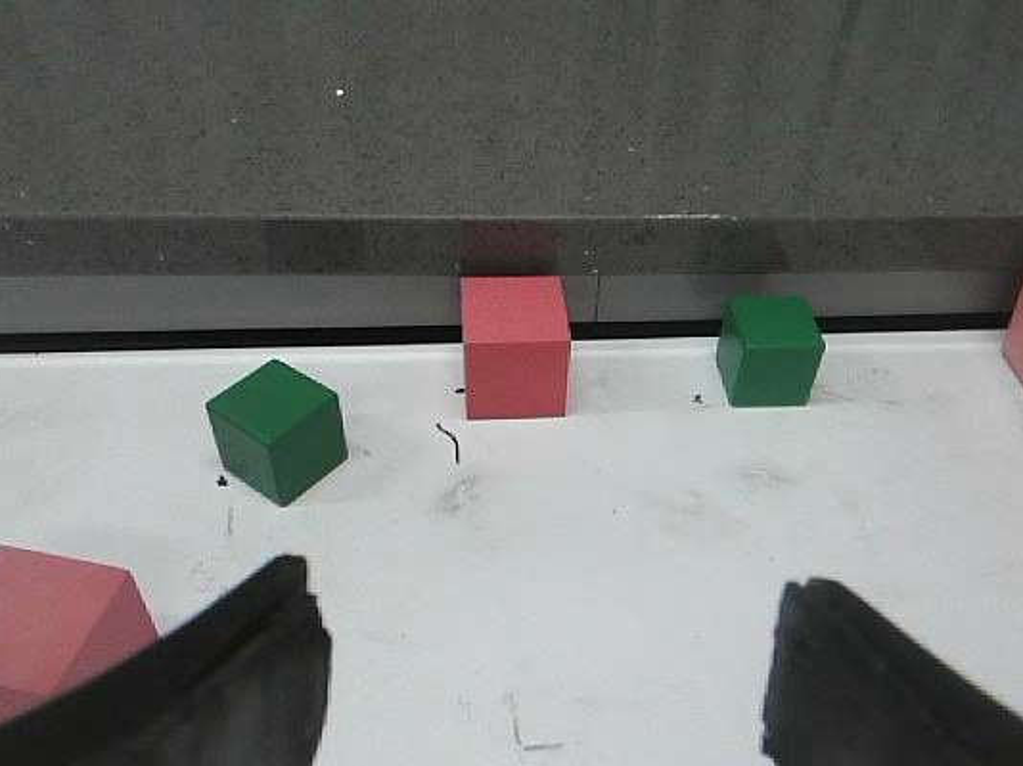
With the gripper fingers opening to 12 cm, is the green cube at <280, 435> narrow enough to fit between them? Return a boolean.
True
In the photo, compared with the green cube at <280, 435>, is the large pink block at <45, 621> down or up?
Down.
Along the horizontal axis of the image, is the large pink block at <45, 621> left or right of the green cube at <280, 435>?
Left.
